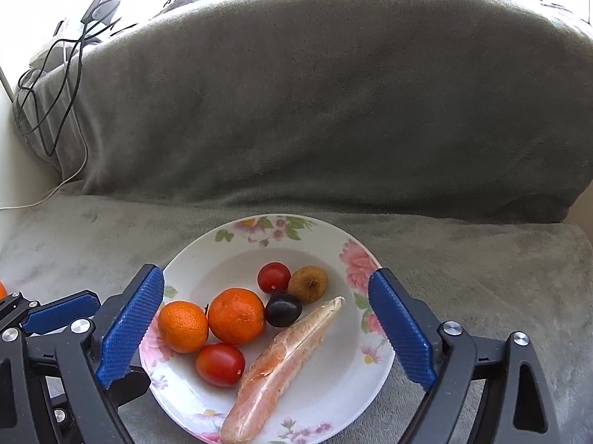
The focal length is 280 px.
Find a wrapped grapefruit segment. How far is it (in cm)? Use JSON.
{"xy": [285, 364], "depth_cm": 13.4}
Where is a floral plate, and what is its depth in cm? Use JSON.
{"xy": [352, 382], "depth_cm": 13.1}
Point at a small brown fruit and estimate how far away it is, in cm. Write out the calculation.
Position in the image: (308, 284)
Edge pixels: (297, 298), (321, 267)
Span in pixels = sqrt((321 - 297)**2 + (298 - 267)**2) = 39 px
Physical span ~ 2.7 cm
Depth = focal length * physical span / span in pixels = 280 * 2.7 / 39 = 19.4 cm
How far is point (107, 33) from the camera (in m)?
0.274
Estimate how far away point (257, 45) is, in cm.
18.6
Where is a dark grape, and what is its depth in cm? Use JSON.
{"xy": [283, 309], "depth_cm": 16.8}
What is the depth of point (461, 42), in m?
0.131
